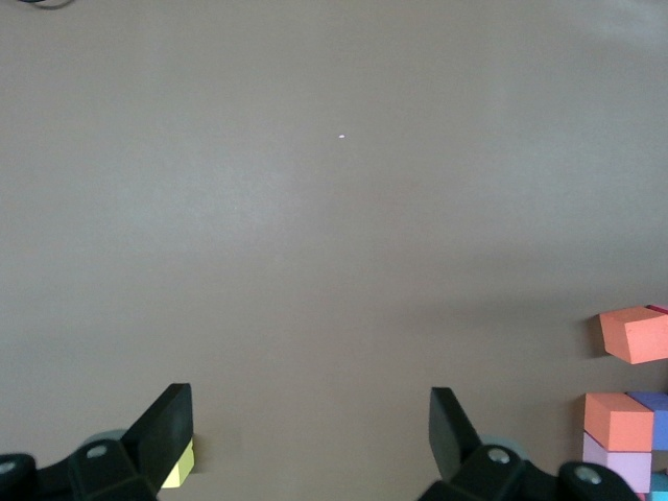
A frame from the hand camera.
Prompt: distance from camera to pixel (x=24, y=79)?
Response: Approx. 62.3 cm.

Prompt: Give me the depth of pixel (x=230, y=291).
Response: Approx. 63.9 cm.

Prompt: please estimate depth for pixel (x=640, y=158)
Response: Approx. 59.7 cm.

Prompt: From this vantage point, how far off is pixel (x=290, y=354)?
Response: Approx. 64.4 cm.

Prompt: need distance pixel (x=640, y=158) to pixel (x=498, y=20)
Response: Approx. 29.4 cm.

Prompt: Please tell me the depth of pixel (x=91, y=222) as seen from the camera.
Response: Approx. 63.8 cm.

